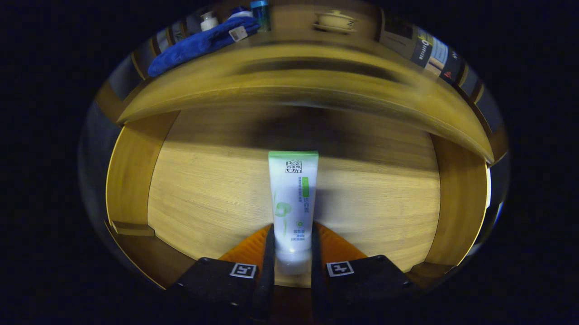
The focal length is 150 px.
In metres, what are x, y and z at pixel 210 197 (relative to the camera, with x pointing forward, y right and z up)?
(0.178, -0.115, -0.047)

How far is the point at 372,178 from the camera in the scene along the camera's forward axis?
0.566ft

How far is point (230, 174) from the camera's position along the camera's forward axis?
7.29 inches

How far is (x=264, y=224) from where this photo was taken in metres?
0.168

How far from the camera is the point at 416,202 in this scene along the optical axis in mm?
159

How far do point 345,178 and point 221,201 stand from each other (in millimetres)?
163

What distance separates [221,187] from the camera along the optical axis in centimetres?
18.1

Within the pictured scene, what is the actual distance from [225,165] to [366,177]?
0.187m

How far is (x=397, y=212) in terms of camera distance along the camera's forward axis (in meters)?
0.158

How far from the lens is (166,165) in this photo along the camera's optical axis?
0.637ft

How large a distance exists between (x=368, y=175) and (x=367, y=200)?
0.120 feet

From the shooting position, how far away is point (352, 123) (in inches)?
7.71

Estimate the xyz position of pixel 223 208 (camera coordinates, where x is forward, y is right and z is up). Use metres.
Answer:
(0.174, -0.092, -0.061)

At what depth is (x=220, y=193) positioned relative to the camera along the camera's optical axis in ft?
0.588

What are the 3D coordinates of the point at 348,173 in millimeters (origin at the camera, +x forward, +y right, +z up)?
(176, 68, -7)
